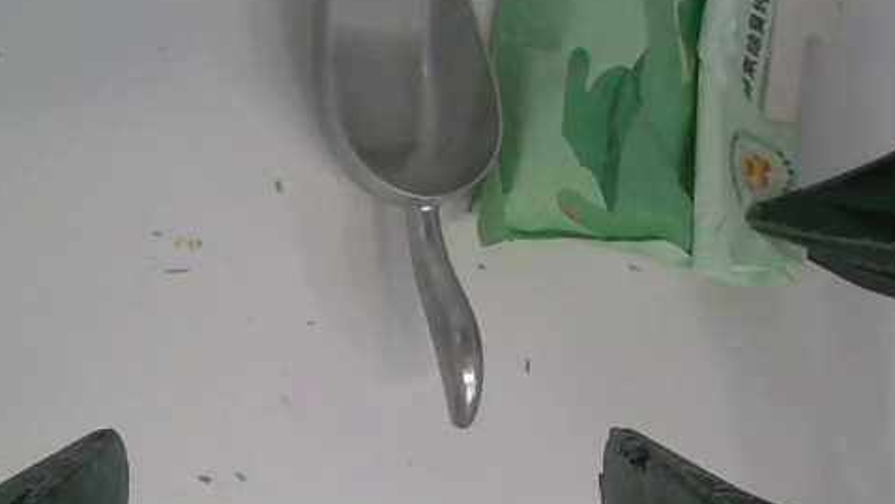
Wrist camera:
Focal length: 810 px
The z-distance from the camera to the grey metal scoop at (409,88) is 36.1 cm.
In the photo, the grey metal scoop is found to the right of the gripper.
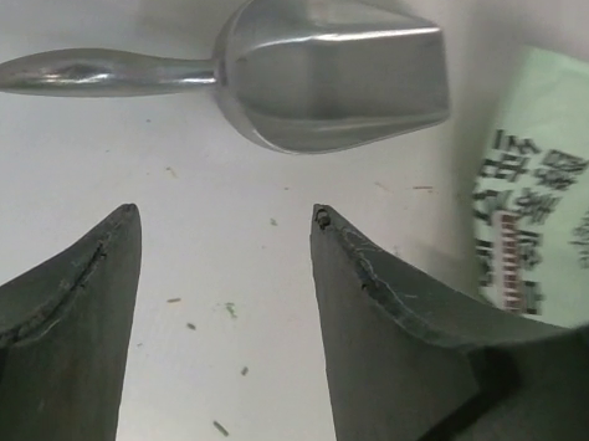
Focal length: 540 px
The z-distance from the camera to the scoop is 28.0 cm.
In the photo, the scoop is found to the right of the gripper.
